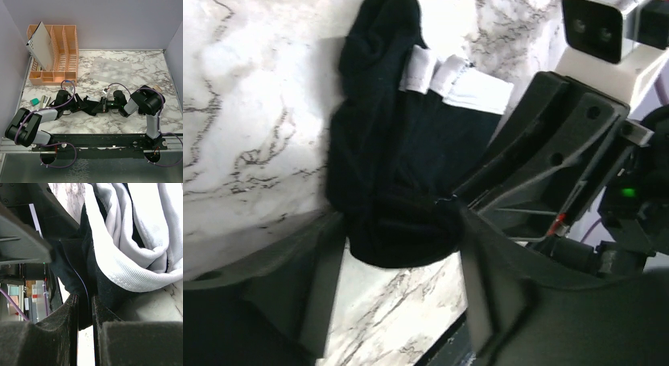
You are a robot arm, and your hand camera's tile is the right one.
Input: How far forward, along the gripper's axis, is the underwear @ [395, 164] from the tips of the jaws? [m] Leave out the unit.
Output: 0.021
